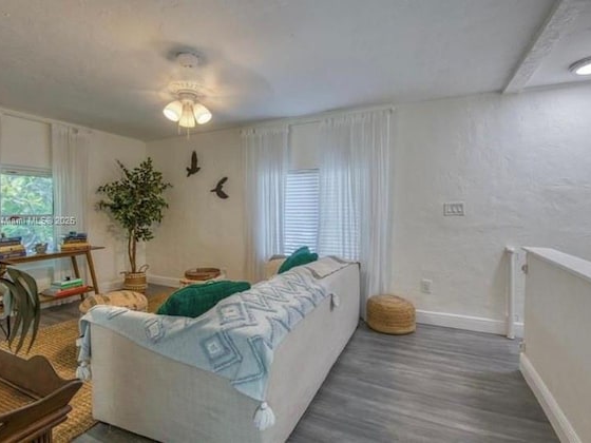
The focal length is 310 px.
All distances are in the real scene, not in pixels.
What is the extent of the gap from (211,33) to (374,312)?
277 cm

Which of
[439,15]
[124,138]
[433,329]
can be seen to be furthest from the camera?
[124,138]

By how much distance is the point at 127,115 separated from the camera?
3618 mm

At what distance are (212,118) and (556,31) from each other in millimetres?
3189

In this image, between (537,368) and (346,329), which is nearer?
(537,368)

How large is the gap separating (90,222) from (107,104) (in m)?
1.81

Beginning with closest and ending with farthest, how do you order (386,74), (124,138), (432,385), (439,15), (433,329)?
(439,15) → (432,385) → (386,74) → (433,329) → (124,138)

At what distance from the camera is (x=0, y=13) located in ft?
5.65

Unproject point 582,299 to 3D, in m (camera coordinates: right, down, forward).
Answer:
(1.37, 0.37, 1.57)

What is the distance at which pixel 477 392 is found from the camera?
214 centimetres

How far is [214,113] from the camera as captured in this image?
362 cm

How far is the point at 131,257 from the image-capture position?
4531mm

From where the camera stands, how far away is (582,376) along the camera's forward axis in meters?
1.56

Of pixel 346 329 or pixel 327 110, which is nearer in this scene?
pixel 346 329

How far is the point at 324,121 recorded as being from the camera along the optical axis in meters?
3.68

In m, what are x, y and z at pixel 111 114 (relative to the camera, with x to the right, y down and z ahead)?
(-2.17, -1.26, 3.58)

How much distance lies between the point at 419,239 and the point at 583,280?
1825 millimetres

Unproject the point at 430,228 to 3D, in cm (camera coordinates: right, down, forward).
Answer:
(139, 7, 334)

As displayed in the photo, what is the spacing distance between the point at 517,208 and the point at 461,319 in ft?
3.92

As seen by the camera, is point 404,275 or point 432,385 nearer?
point 432,385

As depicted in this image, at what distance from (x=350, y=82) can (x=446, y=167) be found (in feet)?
4.33

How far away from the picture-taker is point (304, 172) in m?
3.88

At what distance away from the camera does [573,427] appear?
1.63m
